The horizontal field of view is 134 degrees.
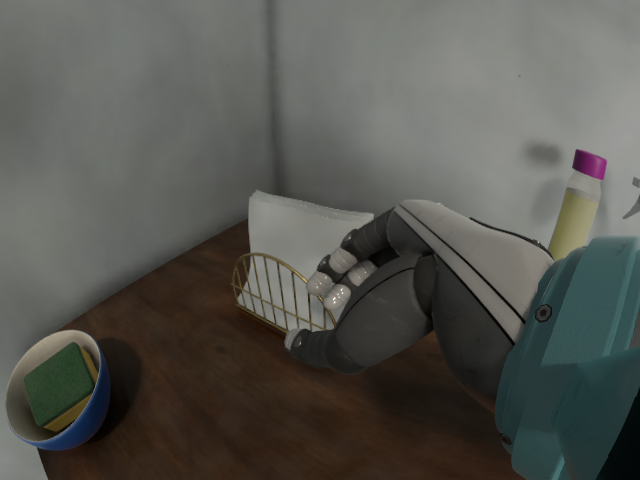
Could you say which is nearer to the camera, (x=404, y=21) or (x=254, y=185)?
(x=404, y=21)

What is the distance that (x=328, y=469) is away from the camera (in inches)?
6.78

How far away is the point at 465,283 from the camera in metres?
0.062

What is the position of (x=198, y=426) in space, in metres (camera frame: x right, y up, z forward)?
(-0.117, -0.180, 0.202)

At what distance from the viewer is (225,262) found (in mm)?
459

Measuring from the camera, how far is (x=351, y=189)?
59.7cm

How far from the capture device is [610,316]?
2.4 cm

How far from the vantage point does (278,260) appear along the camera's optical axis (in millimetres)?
251

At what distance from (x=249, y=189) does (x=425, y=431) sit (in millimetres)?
583

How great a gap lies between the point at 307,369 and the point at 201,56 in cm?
55.0

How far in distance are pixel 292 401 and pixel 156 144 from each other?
44.5 centimetres

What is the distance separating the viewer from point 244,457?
0.180 m

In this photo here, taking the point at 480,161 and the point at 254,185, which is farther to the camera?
the point at 254,185

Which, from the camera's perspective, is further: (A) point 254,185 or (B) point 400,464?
(A) point 254,185

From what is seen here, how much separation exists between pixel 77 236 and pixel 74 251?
2.5 cm

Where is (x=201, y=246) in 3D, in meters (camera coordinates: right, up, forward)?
(-0.237, -0.013, 0.512)

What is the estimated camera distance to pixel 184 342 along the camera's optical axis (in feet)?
0.977

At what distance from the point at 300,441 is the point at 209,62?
607 millimetres

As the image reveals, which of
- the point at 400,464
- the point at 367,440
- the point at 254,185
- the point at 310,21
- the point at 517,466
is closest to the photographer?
the point at 517,466

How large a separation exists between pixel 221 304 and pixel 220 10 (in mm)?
561

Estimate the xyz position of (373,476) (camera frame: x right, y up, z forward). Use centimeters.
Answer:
(4.4, -19.6, 16.4)

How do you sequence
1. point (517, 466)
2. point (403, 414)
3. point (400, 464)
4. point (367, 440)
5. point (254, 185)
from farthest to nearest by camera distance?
point (254, 185) → point (403, 414) → point (367, 440) → point (400, 464) → point (517, 466)

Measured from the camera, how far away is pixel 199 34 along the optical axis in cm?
37.9
